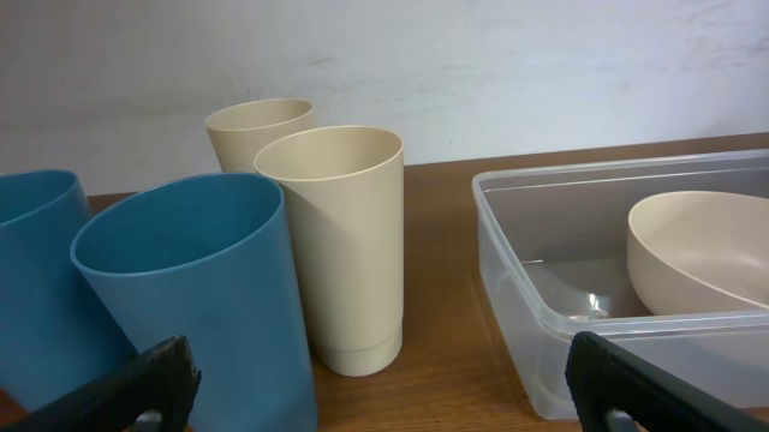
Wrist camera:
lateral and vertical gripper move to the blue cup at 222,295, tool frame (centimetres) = 7.0 left, 3.3 down
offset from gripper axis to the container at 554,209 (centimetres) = 15.6 right, 8.1 down
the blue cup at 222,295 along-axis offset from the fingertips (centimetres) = 6.6
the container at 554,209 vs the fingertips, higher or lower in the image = higher
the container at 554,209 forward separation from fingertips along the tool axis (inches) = 10.2
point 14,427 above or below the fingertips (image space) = below
